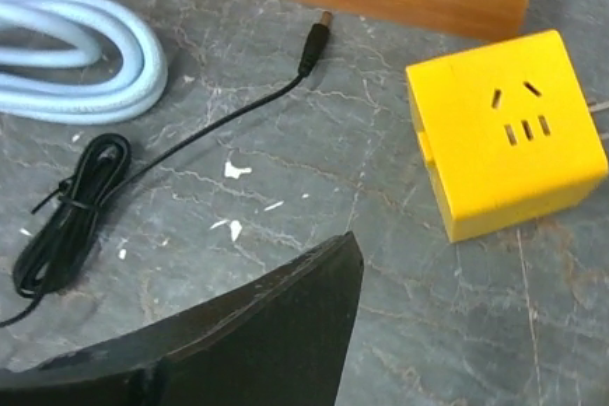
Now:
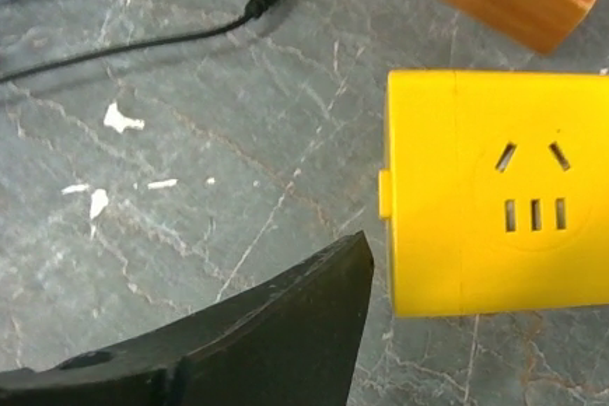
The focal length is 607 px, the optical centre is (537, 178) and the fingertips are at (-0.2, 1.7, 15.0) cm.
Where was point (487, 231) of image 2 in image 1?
[498, 148]
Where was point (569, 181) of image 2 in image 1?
[543, 103]
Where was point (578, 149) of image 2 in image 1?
[543, 81]
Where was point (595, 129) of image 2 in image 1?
[551, 66]
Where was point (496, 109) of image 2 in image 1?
[481, 70]
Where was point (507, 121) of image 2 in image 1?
[490, 75]
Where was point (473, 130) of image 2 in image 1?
[470, 87]
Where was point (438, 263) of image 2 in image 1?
[472, 178]
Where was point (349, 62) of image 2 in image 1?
[377, 90]
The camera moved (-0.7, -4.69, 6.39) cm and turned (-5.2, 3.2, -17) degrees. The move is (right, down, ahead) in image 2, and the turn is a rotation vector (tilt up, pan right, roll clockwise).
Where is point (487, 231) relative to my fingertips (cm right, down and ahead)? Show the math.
Match in image 1: (498, 148)
Lens distortion: small
With the camera's turn undone = (498, 148) rotated by (5.2, -3.2, 17) degrees = (483, 78)
Shift in y = 78 - 231 = -153 px
Pixels from centre = 78 - 178 = -100 px
Depth = (focal length · move down - pixels from centre · move ahead) / shift = (607 · (-4.69) - (-100) · 6.39) / (-153) = (-2846.83 - (-639)) / (-153) = -2207.83 / (-153) = 14.4 cm
Right of the camera = (x - centre x) · depth / focal length = (487 - 537) · 14.4 / 607 = -1.2 cm
Down from the camera = (y - centre y) · depth / focal length = (231 - 178) · 14.4 / 607 = 1.3 cm
From the fingertips = (right, down, depth) - fingertips = (-1.2, 1.3, 14.4) - (-0.2, 1.7, 15.0) = (-1.0, -0.4, -0.6) cm
Between the fingers? yes
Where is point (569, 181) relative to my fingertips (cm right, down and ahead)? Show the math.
Match in image 1: (543, 103)
Lens distortion: small
With the camera's turn undone = (543, 103) rotated by (5.2, -3.2, 17) degrees = (540, 47)
Shift in y = 47 - 181 = -134 px
Pixels from centre = 47 - 178 = -131 px
Depth = (focal length · move down - pixels from centre · move ahead) / shift = (607 · (-4.69) - (-131) · 6.39) / (-134) = (-2846.83 - (-837.09)) / (-134) = -2009.74 / (-134) = 15.0 cm
Right of the camera = (x - centre x) · depth / focal length = (569 - 537) · 15.0 / 607 = 0.8 cm
Down from the camera = (y - centre y) · depth / focal length = (181 - 178) · 15.0 / 607 = 0.1 cm
From the fingertips = (right, down, depth) - fingertips = (0.8, 0.1, 15.0) - (-0.2, 1.7, 15.0) = (1.0, -1.6, 0.0) cm
Between the fingers? maybe
